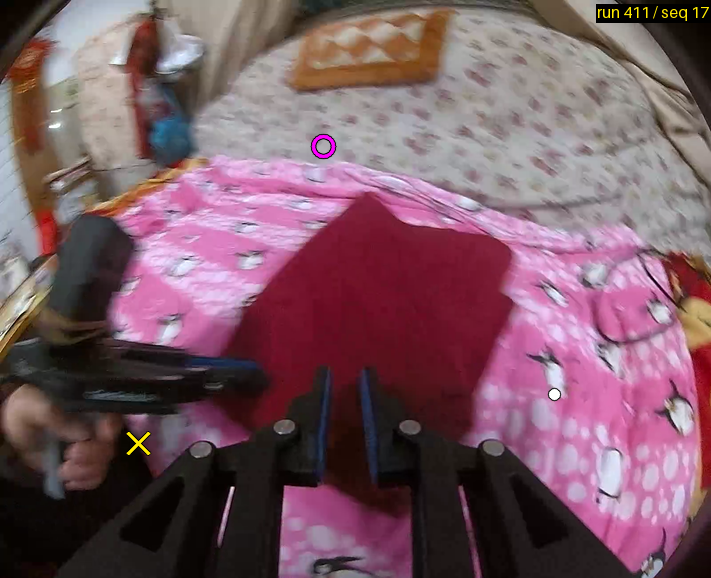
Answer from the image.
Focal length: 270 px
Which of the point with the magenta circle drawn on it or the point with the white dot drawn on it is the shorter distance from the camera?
the point with the white dot drawn on it
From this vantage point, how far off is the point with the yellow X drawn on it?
15.8 cm
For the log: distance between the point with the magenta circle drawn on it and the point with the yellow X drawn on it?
63.6 cm
